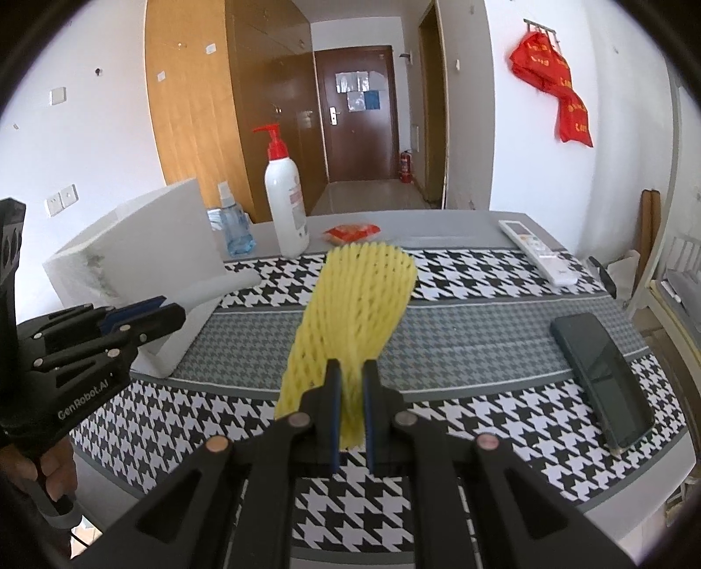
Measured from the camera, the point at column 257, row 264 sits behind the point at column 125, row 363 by 29.8 cm.
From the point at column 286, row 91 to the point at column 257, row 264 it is 218.3 cm.
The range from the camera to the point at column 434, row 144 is 227.0 cm.
